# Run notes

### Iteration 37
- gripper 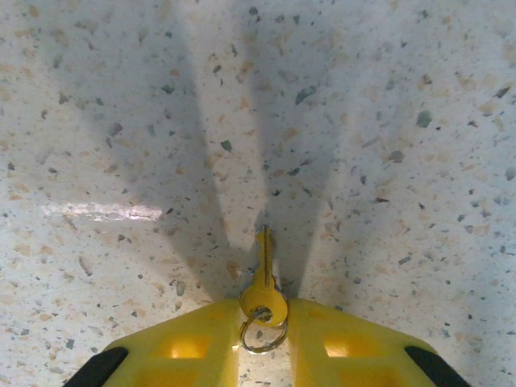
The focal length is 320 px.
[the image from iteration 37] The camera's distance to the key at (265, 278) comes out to 0.09 m.

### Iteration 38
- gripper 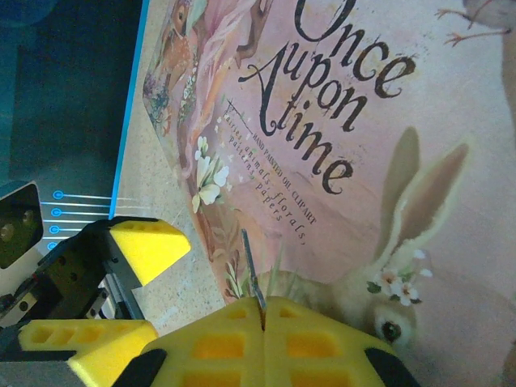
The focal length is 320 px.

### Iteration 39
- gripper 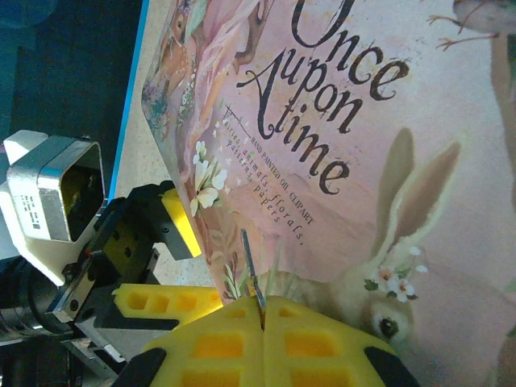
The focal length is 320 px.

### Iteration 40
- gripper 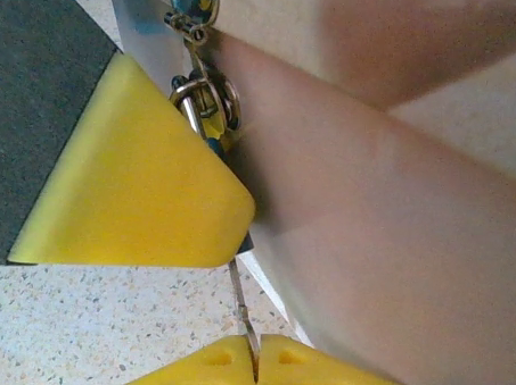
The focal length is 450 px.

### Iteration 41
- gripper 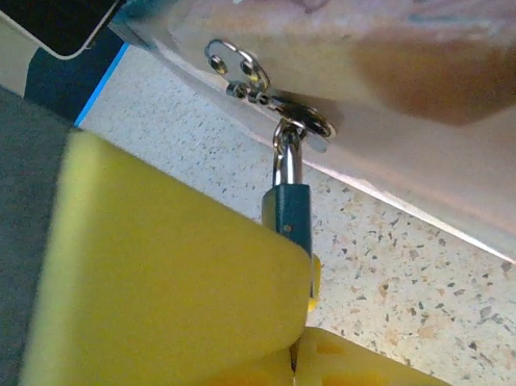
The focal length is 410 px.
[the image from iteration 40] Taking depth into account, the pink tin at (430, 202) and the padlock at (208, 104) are 0.05 m apart.

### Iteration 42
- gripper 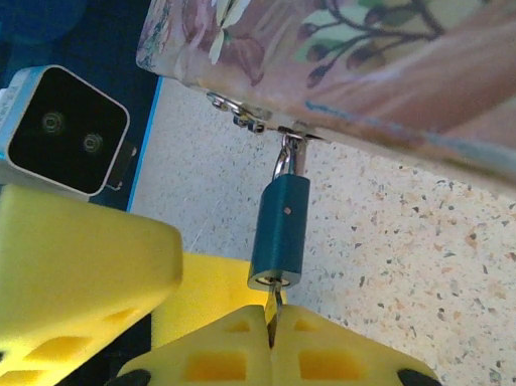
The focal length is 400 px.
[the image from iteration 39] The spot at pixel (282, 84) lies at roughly 0.11 m from the camera.
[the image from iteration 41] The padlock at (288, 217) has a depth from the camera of 0.09 m.
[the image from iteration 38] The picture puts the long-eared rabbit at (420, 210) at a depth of 0.07 m.
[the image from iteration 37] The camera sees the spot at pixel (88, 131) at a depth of 0.07 m.
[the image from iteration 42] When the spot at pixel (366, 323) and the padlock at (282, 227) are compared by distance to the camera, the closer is the padlock at (282, 227).
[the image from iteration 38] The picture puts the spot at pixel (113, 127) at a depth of 0.64 m.
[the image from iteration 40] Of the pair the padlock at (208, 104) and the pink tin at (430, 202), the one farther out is the padlock.
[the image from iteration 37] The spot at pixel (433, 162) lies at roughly 0.08 m from the camera.
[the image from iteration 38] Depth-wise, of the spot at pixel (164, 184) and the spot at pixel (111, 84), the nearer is the spot at pixel (164, 184).
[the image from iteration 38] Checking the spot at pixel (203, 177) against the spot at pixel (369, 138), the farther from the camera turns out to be the spot at pixel (203, 177).
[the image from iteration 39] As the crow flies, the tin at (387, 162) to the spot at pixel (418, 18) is 0.03 m.
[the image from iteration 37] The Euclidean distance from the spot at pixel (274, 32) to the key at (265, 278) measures 0.06 m.
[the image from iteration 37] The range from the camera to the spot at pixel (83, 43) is 0.07 m.
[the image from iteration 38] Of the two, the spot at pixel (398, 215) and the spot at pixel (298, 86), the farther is the spot at pixel (298, 86).
